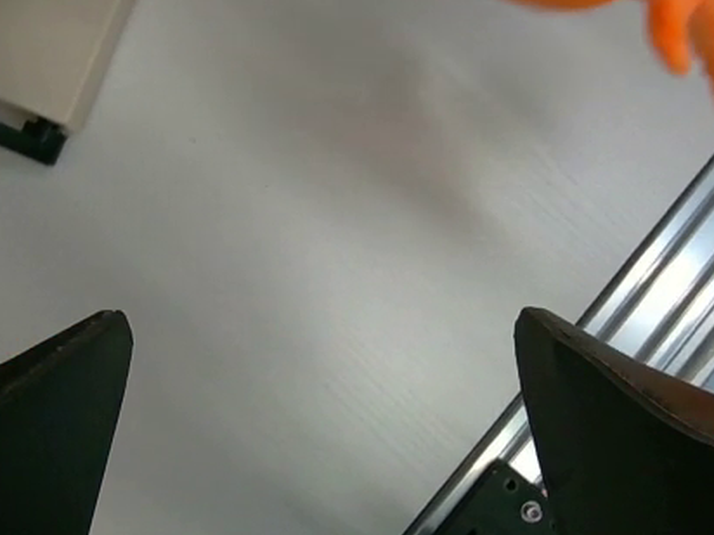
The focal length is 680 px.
**Question:** camera to point <475, 501> distance pls
Answer in a sentence.
**Answer:** Judging by eye, point <475, 501> is 45.3 cm from the camera.

**Question:** camera to point <201, 51> distance pls
Answer in a sentence.
**Answer:** Judging by eye, point <201, 51> is 43.6 cm from the camera.

**Question:** camera to point <389, 122> distance pls
Answer in a sentence.
**Answer:** Judging by eye, point <389, 122> is 45.3 cm from the camera.

**Question:** camera to point <222, 378> distance pls
Answer in a sentence.
**Answer:** Judging by eye, point <222, 378> is 43.4 cm from the camera.

**Question:** camera to point <25, 23> distance pls
Answer in a sentence.
**Answer:** Judging by eye, point <25, 23> is 39.8 cm from the camera.

**Question:** camera to point <451, 515> distance pls
Answer in a sentence.
**Answer:** Judging by eye, point <451, 515> is 45.2 cm from the camera.

**Question:** What's the depth of point <574, 333> in this frame? Answer in a sentence.
**Answer:** Along the camera's viewing axis, point <574, 333> is 12.7 cm out.

